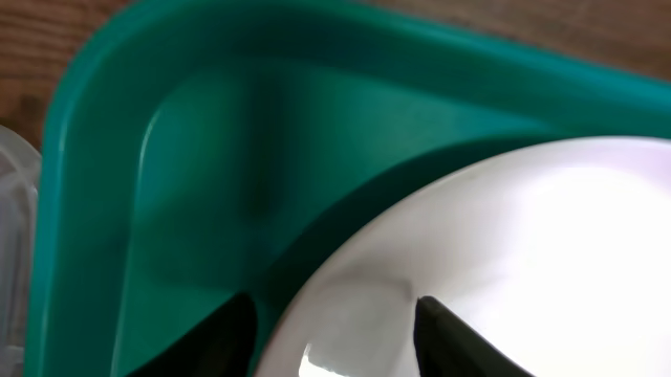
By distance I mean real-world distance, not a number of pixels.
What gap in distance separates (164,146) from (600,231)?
0.135 m

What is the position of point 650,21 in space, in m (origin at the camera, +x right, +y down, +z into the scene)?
(0.093, -0.050, 0.100)

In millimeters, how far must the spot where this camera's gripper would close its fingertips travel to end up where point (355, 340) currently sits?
14

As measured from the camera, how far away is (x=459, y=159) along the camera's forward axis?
0.339ft

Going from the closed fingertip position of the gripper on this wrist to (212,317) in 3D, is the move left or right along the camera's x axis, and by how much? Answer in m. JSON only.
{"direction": "left", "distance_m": 0.027}

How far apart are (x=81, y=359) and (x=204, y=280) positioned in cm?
3.9

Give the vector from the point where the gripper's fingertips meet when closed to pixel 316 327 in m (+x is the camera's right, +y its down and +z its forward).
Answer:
(-0.005, 0.005, 0.001)

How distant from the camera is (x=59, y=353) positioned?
0.090 metres

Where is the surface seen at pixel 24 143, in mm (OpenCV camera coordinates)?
(-85, -12, 92)

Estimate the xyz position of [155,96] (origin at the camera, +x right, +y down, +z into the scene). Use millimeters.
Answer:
(-49, -25, 92)

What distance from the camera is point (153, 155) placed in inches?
3.82

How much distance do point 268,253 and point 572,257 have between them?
0.096 meters

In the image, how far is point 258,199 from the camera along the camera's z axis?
10.2cm

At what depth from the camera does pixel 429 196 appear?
0.310 ft

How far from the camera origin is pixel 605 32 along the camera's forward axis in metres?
0.100

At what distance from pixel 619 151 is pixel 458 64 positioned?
0.176 feet

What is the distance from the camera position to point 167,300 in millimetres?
105

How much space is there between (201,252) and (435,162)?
0.076 metres

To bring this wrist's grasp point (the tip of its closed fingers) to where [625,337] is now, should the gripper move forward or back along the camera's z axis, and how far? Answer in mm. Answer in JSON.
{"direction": "forward", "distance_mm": 20}

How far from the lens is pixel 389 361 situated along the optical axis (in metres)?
0.105

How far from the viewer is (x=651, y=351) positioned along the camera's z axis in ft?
0.382
